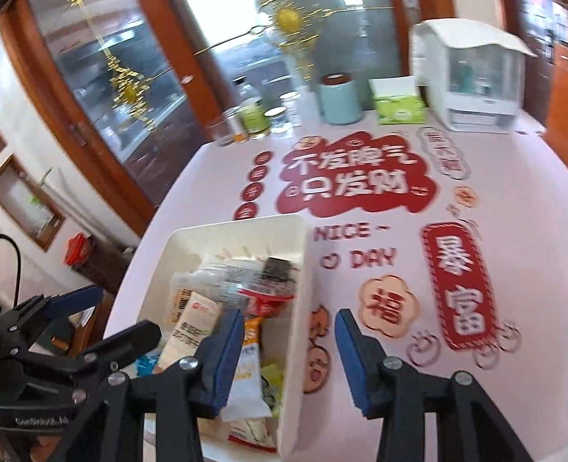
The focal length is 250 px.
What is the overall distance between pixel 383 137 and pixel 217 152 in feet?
1.650

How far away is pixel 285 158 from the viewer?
0.608 meters

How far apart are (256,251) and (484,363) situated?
1.257 ft

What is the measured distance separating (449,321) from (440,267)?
8.4 centimetres

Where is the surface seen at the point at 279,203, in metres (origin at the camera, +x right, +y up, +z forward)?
(-0.009, 0.055, 0.501)

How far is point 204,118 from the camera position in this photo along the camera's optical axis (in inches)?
30.46

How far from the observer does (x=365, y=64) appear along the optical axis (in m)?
0.595

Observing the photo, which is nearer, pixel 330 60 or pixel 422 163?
pixel 422 163

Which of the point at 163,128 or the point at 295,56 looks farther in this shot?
the point at 163,128

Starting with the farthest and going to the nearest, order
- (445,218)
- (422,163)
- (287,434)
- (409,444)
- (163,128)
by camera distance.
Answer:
(163,128) > (422,163) > (445,218) > (287,434) > (409,444)

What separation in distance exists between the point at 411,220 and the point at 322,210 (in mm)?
161

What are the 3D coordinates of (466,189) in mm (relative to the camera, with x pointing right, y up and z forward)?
(346, 86, 381)

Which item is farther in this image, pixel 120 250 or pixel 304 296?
pixel 120 250

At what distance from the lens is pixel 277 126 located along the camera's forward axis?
0.715 metres

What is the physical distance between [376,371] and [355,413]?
23.0 cm

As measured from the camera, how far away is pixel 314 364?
284mm

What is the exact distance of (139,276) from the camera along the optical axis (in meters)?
0.503

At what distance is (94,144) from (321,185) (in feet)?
3.697

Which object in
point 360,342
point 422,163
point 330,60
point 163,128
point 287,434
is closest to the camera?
point 360,342

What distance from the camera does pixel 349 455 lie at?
7.57 inches

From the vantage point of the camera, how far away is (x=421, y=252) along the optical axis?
0.337 meters

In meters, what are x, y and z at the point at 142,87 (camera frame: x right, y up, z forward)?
(-0.532, 0.551, 0.725)

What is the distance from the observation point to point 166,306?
0.365 meters
